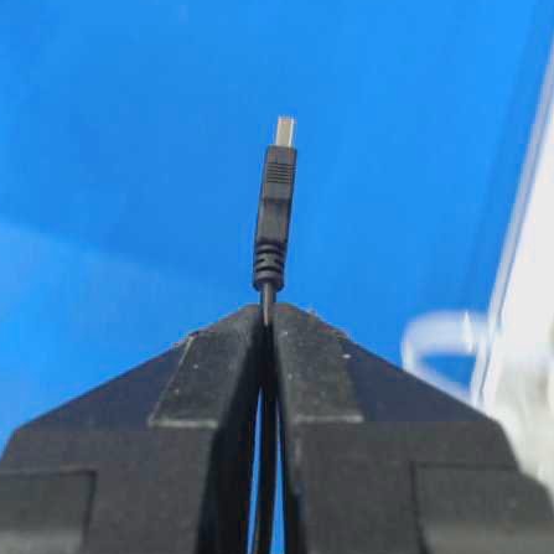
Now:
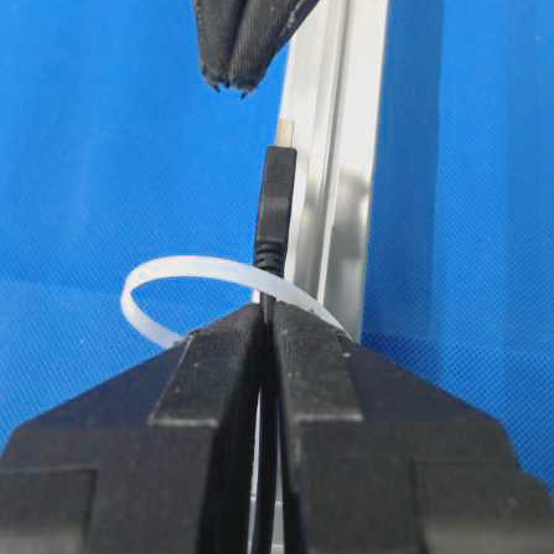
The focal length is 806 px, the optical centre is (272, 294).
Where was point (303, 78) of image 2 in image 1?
[552, 152]
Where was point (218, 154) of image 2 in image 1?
[448, 207]
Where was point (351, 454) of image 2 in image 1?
on the gripper
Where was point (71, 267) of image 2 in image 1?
[301, 292]
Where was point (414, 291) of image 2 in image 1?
out of view
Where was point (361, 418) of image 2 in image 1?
on the gripper
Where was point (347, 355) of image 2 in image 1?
on the gripper
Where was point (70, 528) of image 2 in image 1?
on the gripper
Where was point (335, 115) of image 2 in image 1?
out of view
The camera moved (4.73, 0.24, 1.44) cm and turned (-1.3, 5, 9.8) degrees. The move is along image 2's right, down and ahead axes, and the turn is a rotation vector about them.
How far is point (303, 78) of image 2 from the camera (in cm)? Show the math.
Match in image 1: (552, 152)
Lens distortion: small
Without the rotation = (552, 152) rotated by (1.3, -5, -9.8) degrees = (448, 98)
Parallax in x = 448 - 303 = 145 px
Pixels from centre = 448 - 272 = 176 px
Depth = (focal length * move right - pixels from centre * move ahead) / parallax = (806 * 4.73 - 176 * 1.44) / 145 = (3812.38 - 253.44) / 145 = 3558.94 / 145 = 24.5 cm
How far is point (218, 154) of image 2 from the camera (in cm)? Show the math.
Match in image 1: (448, 207)
Lens distortion: small
Without the rotation = (448, 207) rotated by (1.3, -5, -9.8) degrees = (358, 167)
Parallax in x = 358 - 218 = 140 px
Pixels from centre = 358 - 272 = 86 px
Depth = (focal length * move right - pixels from centre * move ahead) / parallax = (806 * 4.73 - 86 * 1.44) / 140 = (3812.38 - 123.84) / 140 = 3688.54 / 140 = 26.3 cm
